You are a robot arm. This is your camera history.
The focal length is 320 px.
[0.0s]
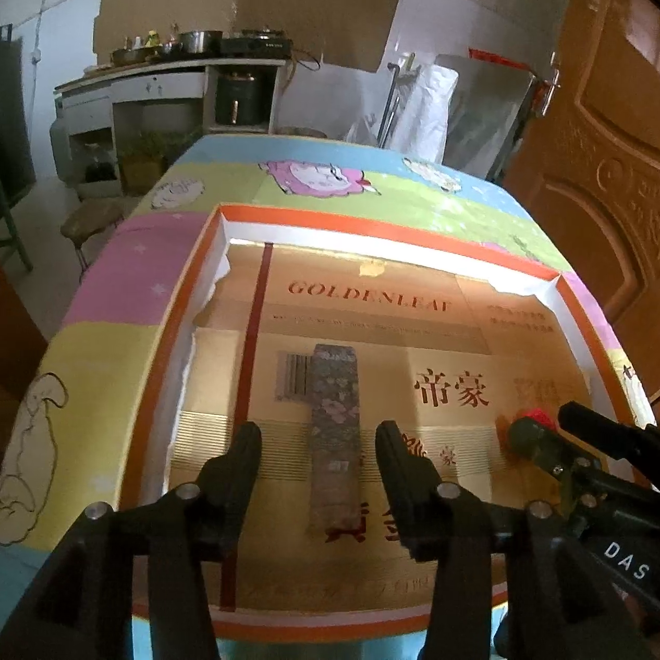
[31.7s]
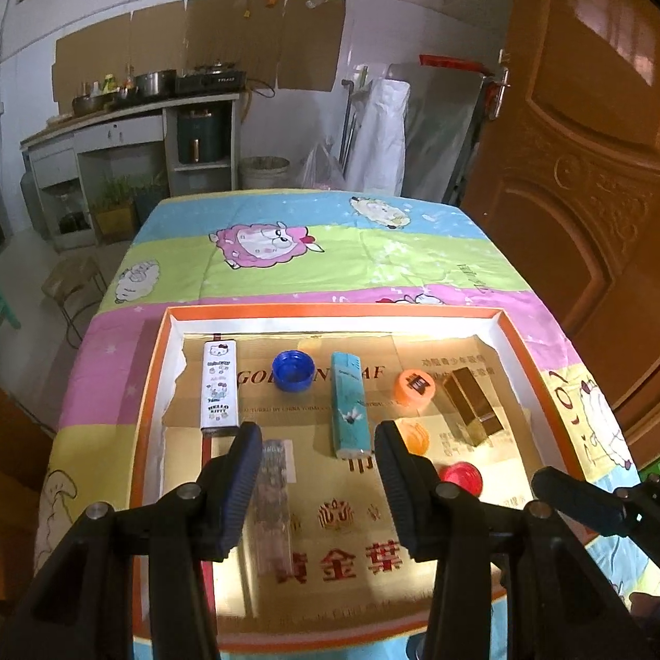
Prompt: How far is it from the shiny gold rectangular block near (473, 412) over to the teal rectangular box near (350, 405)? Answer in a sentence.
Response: distance from the shiny gold rectangular block near (473, 412) to the teal rectangular box near (350, 405) is roughly 3.6 in

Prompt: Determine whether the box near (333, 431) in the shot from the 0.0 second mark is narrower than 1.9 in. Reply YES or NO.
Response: YES

